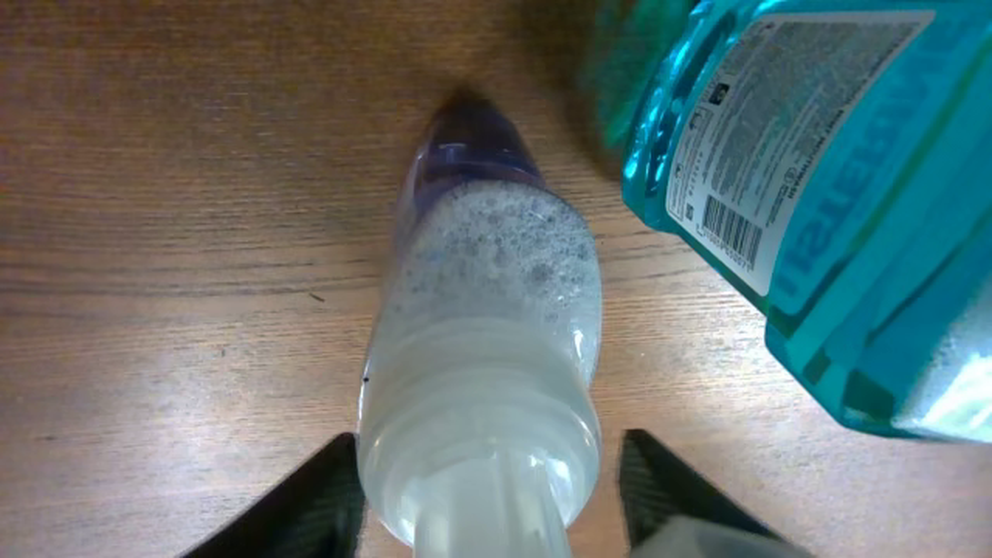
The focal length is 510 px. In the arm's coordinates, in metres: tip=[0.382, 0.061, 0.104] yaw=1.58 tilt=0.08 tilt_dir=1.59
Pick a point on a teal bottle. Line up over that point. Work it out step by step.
Teal bottle: pixel (797, 132)
Where the gripper would land: (472, 236)
Offset right in the image ~ 0.064 m
Offset up in the image ~ 0.055 m
Image right, in the arm's axes = (cos(yaw), sin(yaw)) = (cos(1.58), sin(1.58)) = (-0.009, 1.000)
Image up, in the arm's axes = (-sin(yaw), cos(yaw)) = (-1.000, -0.009)
Move = offset right * image right + offset up * image up = 0.064 * (-0.009, 1.000) + 0.055 * (-1.000, -0.009) = (-0.056, 0.064) m
New position = tip + move = (0.382, 0.061) + (-0.056, 0.064) = (0.326, 0.125) m
Length of the move = sqrt((-0.056)**2 + 0.064**2) = 0.085 m
Lined up already (within 0.02 m)? 0.085 >= 0.02, so no
